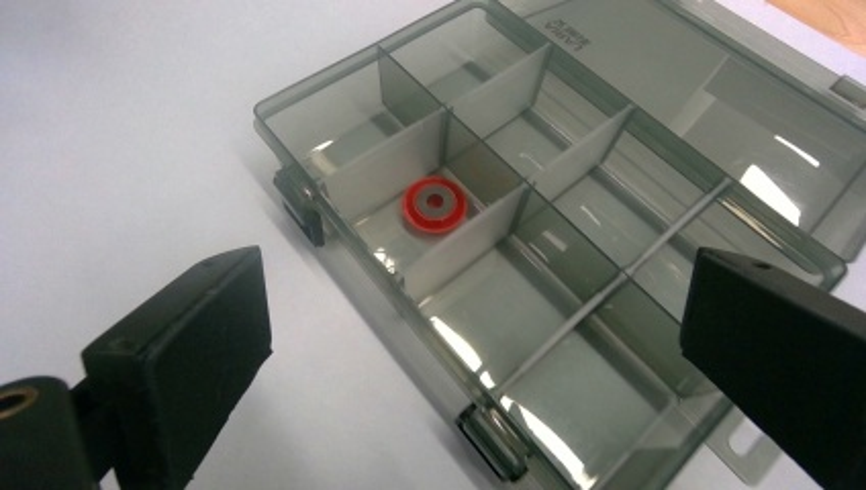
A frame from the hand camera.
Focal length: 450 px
Question: Give your best guess for how wide the small red wheel is. In millimeters, please. Format: JSON
Answer: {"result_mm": 29}

